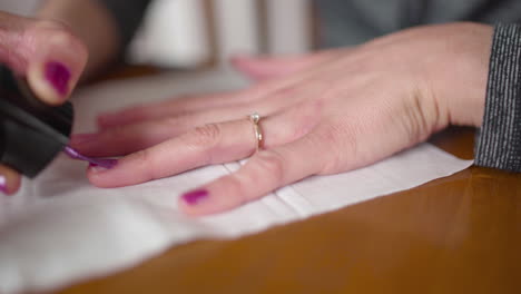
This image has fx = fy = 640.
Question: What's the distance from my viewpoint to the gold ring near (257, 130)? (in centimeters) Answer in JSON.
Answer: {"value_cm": 30.3}

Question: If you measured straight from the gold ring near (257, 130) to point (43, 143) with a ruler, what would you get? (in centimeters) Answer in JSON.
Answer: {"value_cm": 10.0}

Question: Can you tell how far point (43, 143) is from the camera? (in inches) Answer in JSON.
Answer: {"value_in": 9.7}

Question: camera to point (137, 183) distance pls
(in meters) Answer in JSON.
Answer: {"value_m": 0.279}

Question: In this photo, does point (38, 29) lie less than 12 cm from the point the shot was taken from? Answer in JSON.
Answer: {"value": false}

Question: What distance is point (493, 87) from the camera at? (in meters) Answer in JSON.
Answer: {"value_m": 0.291}

